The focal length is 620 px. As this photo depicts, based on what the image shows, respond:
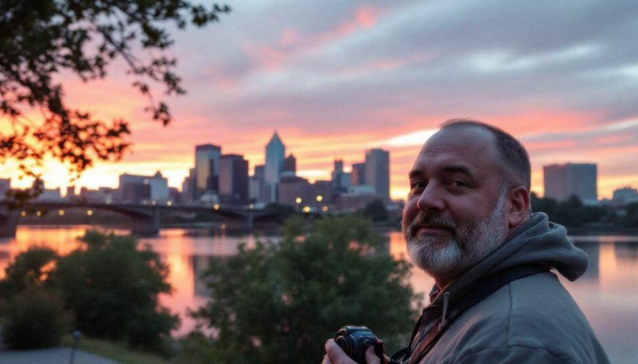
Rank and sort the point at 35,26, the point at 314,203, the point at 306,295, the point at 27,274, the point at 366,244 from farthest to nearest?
1. the point at 314,203
2. the point at 27,274
3. the point at 366,244
4. the point at 306,295
5. the point at 35,26

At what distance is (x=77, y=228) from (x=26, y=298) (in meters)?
37.3

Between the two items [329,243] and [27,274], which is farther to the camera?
[27,274]

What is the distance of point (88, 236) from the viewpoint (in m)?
19.9

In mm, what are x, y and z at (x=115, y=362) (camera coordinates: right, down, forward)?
(-3746, 3330, 11377)

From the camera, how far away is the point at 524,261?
1.37 metres

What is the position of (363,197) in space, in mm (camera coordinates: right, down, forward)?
(2717, 927, 37647)

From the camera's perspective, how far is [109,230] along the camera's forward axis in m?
23.3

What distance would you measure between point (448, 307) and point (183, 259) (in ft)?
101

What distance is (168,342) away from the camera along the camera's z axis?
17.4 m

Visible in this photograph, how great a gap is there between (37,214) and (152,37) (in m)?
1.79

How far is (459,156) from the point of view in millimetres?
1573

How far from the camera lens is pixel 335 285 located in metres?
12.5

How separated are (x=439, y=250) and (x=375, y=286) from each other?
39.5 feet

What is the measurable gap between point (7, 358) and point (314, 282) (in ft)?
19.6

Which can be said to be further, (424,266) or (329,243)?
(329,243)

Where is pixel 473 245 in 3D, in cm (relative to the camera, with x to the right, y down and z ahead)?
(38, 15, 150)

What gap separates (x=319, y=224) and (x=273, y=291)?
2.69 meters

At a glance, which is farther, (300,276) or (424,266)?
(300,276)

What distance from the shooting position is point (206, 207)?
35.9 m

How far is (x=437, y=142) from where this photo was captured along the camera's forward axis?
165cm

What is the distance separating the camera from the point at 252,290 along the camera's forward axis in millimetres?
12091

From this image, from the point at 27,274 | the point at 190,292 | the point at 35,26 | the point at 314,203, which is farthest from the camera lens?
the point at 314,203
